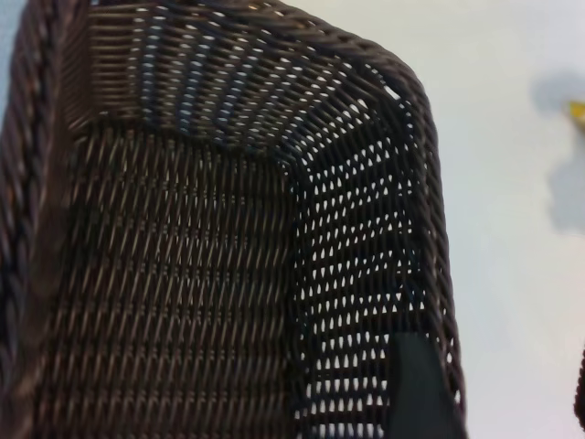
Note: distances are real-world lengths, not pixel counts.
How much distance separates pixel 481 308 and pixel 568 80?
24.8 cm

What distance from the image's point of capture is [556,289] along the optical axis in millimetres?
380

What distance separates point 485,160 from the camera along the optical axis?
36.7cm

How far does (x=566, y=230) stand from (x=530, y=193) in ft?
0.16

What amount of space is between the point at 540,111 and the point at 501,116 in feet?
0.19

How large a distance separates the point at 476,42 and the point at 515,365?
25.2 centimetres

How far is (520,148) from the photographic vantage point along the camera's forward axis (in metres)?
0.39

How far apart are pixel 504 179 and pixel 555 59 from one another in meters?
0.15

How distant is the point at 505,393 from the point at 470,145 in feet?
0.59

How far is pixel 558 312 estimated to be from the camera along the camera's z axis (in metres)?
0.38

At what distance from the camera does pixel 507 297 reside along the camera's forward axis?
1.151ft

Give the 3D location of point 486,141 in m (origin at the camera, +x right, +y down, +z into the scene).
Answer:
(0.148, -0.052, 0.372)

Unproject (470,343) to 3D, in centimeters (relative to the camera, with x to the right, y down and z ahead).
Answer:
(11.7, 9.3, 32.4)

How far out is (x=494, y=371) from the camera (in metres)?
0.33

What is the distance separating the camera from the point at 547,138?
0.41 meters

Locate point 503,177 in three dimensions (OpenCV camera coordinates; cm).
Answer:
(16.2, -2.3, 37.4)

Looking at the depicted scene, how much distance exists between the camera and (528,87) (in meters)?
0.41

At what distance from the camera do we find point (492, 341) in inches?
13.17
